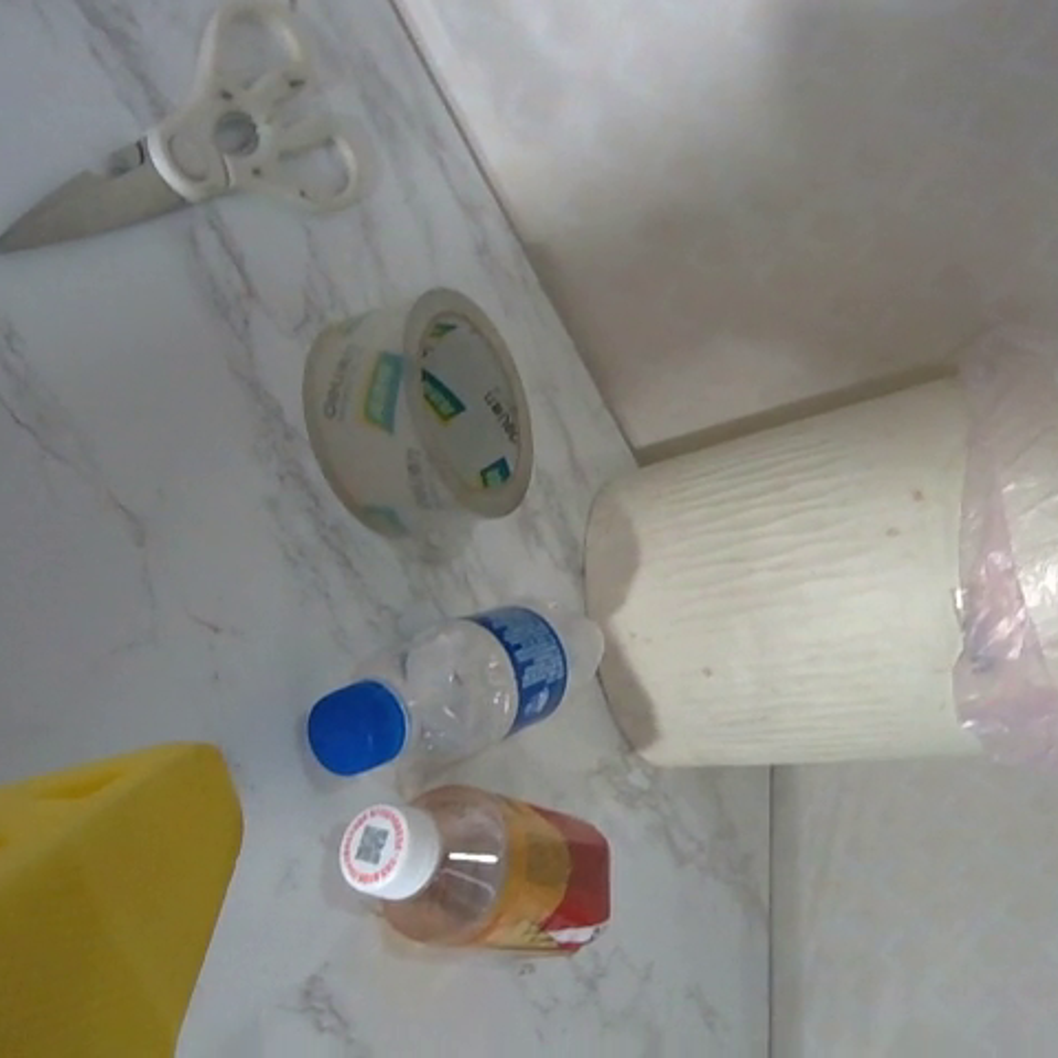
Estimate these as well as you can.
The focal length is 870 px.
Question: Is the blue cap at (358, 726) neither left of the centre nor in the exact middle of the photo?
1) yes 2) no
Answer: 2

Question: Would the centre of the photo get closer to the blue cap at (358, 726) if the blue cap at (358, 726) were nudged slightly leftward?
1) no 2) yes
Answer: 1

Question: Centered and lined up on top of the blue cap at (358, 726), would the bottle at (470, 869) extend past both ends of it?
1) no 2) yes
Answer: 2

